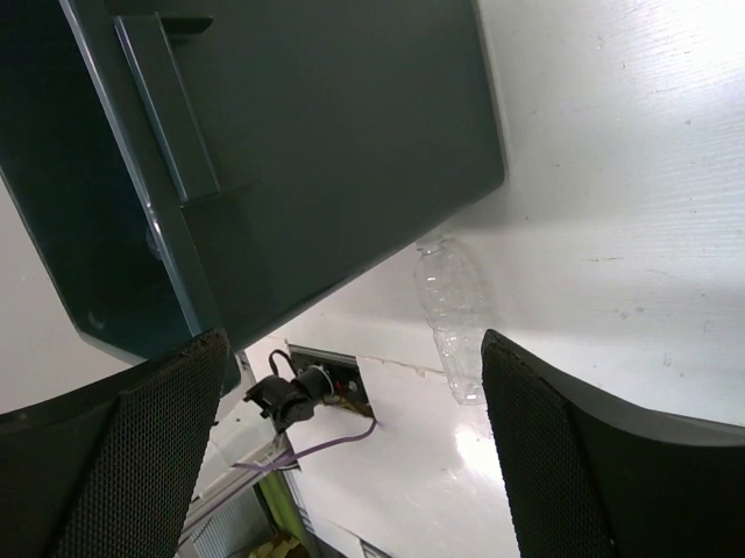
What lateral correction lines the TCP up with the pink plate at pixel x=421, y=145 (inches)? This photo doesn't show any pink plate.
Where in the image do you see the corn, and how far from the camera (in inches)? I can't find the corn in this picture.
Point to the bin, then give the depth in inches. x=327, y=140, 10.8 in
